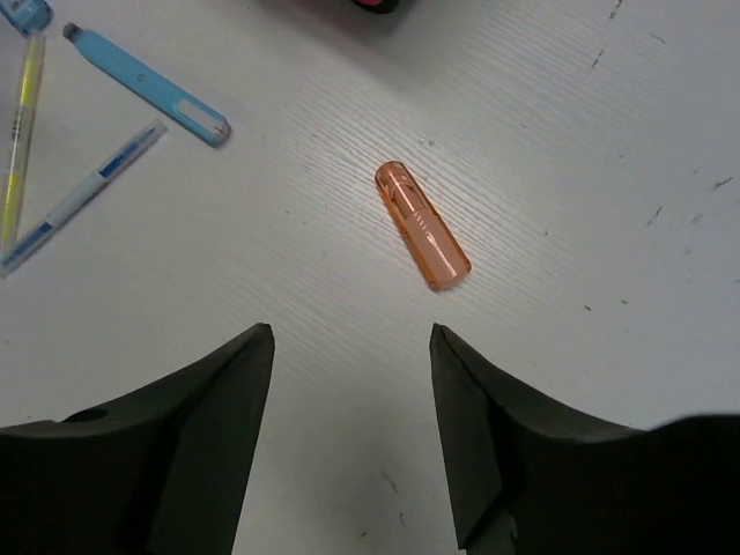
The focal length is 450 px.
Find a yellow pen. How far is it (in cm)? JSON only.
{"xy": [35, 52], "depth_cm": 30.9}
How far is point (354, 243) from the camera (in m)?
0.287
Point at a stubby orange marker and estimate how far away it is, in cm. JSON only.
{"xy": [441, 257], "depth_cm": 26.8}
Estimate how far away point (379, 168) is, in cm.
27.9
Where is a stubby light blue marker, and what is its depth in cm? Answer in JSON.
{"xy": [197, 116], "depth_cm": 28.9}
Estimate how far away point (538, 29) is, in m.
0.282
